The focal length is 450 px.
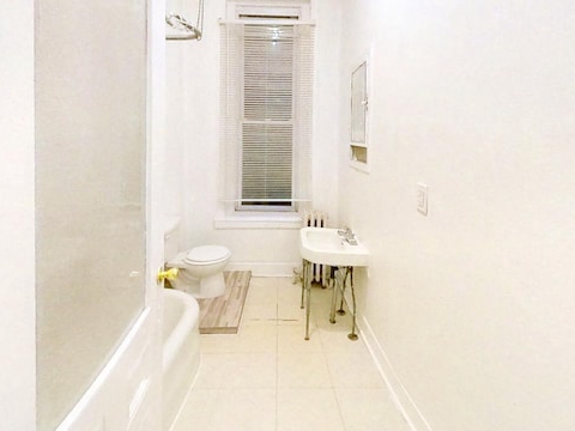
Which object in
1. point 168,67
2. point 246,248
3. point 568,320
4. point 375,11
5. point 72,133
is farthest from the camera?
point 246,248

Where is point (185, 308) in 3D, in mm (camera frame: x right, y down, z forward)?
(-634, 574, 2786)

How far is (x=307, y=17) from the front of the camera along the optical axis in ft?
14.8

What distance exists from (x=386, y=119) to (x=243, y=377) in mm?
1697

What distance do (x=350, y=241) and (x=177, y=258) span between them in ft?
5.57

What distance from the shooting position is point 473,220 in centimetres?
151

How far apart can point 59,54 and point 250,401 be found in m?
2.03

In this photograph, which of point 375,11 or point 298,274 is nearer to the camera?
point 375,11

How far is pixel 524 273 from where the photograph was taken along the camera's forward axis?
122 cm

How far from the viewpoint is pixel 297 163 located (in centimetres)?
465

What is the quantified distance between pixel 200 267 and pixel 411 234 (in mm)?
2036

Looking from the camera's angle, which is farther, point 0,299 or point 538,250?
point 538,250

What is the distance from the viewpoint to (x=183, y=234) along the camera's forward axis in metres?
4.57

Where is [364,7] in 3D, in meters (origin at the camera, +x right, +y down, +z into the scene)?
(0.56, -1.50, 3.27)

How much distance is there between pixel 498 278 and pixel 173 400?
1579 millimetres

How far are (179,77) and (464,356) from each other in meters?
3.60

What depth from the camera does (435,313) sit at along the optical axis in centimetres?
184

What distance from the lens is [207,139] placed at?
4511 mm

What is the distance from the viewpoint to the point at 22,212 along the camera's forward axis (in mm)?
606

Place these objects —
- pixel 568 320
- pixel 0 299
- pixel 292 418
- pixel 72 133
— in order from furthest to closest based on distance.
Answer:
pixel 292 418
pixel 568 320
pixel 72 133
pixel 0 299

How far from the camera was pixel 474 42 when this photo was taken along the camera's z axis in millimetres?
1510

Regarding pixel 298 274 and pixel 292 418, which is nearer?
pixel 292 418

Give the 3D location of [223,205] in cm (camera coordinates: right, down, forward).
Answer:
(-67, -11, 467)
